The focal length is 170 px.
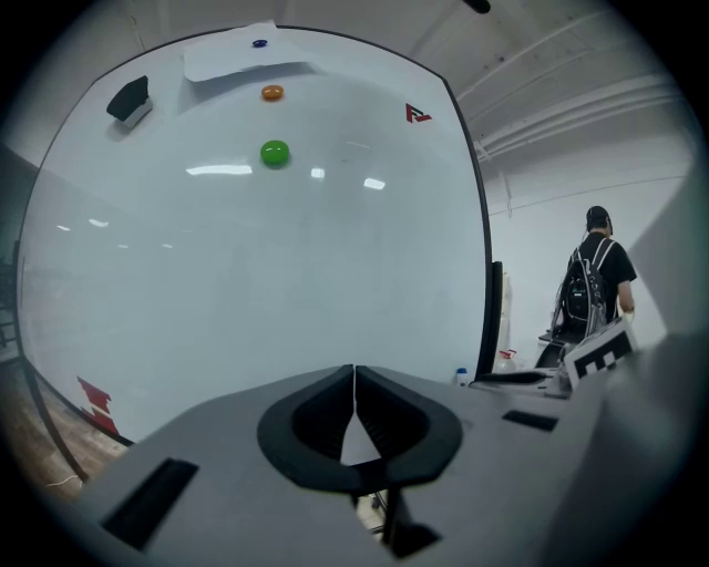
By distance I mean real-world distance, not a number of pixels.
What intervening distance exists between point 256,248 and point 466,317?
0.295 m

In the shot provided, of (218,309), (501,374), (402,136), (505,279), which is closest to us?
(218,309)

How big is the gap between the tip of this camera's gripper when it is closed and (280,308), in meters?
0.093

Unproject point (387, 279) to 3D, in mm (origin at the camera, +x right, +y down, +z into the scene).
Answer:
(36, -5, 185)

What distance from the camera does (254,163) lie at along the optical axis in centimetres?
13.9

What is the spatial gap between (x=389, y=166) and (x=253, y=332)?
249 mm

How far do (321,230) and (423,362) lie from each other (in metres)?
0.207

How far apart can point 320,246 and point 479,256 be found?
25.6 cm

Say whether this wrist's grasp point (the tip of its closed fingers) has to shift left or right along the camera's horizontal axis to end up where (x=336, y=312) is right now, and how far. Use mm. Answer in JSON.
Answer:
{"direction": "left", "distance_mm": 27}

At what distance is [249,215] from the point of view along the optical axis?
0.461 ft

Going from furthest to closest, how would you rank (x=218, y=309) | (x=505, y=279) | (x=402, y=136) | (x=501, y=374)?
(x=505, y=279) > (x=402, y=136) > (x=501, y=374) > (x=218, y=309)

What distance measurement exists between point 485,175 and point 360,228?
118.87 inches

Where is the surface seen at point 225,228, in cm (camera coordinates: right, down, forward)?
(-12.5, -5.3, 13.3)

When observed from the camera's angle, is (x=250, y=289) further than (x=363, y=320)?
No

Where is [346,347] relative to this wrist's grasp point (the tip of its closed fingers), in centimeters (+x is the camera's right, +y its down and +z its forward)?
(-1.7, 1.4, 6.0)

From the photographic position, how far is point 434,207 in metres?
0.211

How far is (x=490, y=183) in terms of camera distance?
1.820 meters

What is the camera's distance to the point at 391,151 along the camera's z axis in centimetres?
19.1

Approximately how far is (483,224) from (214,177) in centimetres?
39.9

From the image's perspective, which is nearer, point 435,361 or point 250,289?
point 250,289

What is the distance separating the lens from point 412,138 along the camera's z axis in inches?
8.05

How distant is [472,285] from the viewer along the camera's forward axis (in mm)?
235

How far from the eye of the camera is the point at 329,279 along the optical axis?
0.165 m

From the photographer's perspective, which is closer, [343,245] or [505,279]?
[343,245]

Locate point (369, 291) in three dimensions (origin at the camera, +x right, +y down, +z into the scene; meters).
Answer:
(0.015, 0.009, 0.179)

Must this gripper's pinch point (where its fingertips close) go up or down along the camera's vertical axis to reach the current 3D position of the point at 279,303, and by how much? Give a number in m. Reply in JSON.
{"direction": "up", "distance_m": 0.034}

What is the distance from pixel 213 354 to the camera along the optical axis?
12.8 cm
